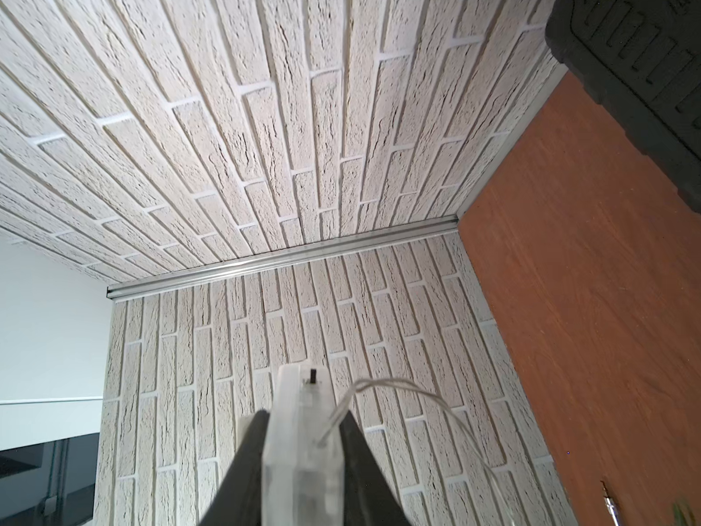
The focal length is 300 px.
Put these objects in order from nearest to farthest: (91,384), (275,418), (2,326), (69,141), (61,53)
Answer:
(275,418) < (61,53) < (69,141) < (2,326) < (91,384)

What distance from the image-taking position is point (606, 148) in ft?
1.351

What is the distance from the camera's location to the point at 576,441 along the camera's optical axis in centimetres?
57.1

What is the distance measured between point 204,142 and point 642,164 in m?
0.530

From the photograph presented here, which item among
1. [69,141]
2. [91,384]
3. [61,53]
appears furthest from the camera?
[91,384]

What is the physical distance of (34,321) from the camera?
0.531 meters

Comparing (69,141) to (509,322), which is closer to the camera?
(69,141)

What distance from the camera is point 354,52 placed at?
353mm

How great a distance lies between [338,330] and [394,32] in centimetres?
57.8

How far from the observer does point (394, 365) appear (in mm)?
734

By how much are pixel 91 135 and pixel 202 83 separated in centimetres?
16.9

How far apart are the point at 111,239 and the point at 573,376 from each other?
867 mm

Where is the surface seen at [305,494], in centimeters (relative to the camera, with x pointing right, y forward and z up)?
(-1.1, 7.1, -5.0)

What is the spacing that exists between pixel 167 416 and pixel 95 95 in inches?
25.73

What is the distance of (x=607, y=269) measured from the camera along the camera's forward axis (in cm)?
44.7

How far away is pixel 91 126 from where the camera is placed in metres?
0.331

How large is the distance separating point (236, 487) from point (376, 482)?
0.033 meters

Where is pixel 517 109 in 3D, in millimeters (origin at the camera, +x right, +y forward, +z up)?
(254, 509, 224)

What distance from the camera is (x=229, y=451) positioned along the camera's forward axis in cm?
65.3

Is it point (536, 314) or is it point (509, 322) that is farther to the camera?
point (509, 322)

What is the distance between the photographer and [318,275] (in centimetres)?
79.9

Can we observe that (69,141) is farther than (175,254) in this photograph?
No

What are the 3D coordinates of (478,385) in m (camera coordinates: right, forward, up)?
(0.276, 0.728, -0.255)
